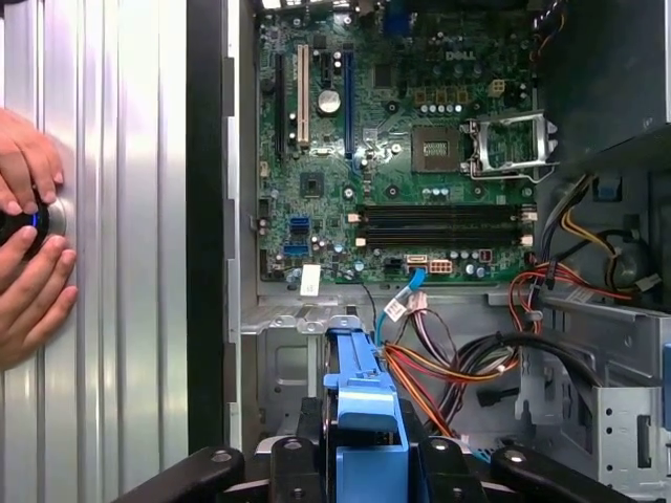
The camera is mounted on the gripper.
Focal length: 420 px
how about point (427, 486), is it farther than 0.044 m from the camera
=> yes
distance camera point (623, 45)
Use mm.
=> 258 mm
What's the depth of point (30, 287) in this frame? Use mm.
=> 361 mm
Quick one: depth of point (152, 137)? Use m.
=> 0.394 m
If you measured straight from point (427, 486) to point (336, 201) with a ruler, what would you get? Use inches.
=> 11.7 in
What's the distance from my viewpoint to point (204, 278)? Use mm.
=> 215 mm
